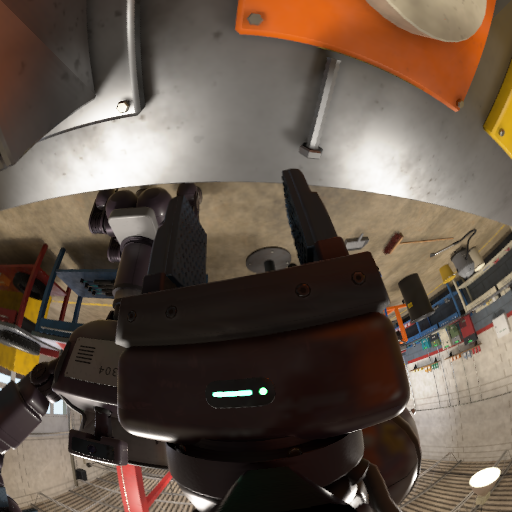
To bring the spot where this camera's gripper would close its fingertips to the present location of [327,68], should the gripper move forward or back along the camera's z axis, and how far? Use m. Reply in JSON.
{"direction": "forward", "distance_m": 0.027}

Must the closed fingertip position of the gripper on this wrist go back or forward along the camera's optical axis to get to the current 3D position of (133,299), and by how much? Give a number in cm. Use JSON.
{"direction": "back", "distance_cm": 5.4}

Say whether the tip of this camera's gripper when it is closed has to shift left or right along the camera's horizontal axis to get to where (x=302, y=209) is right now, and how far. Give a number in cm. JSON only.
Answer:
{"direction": "right", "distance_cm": 3.0}

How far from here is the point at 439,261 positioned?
8.820ft

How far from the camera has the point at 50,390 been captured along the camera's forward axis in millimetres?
340

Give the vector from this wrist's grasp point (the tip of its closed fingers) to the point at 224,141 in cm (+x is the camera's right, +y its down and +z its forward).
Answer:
(-2.7, -10.4, 10.4)

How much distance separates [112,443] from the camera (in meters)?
0.283

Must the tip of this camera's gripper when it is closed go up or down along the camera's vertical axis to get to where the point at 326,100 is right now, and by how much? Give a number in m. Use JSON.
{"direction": "up", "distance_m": 0.133}

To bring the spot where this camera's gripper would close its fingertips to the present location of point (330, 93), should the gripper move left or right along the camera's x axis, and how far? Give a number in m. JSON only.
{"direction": "right", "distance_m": 0.087}

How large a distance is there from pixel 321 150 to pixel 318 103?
0.192 feet

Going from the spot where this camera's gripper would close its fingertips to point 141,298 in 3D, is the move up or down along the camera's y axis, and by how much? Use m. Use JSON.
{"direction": "down", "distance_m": 0.046}

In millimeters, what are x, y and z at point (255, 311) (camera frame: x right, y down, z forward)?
(0, 16, 63)

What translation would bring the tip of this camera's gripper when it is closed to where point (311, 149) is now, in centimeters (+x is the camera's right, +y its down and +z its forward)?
(7.4, -9.3, 9.9)

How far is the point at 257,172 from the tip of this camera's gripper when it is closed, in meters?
0.167

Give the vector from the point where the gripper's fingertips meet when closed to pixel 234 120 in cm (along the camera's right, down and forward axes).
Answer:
(-1.4, -12.0, 8.3)

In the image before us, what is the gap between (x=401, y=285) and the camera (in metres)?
2.976

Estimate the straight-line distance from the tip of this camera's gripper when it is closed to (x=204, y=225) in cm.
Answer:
154.1

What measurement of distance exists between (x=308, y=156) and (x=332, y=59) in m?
0.117

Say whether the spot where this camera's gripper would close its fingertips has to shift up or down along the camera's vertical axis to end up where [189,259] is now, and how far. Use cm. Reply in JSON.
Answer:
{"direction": "down", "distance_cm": 3.2}
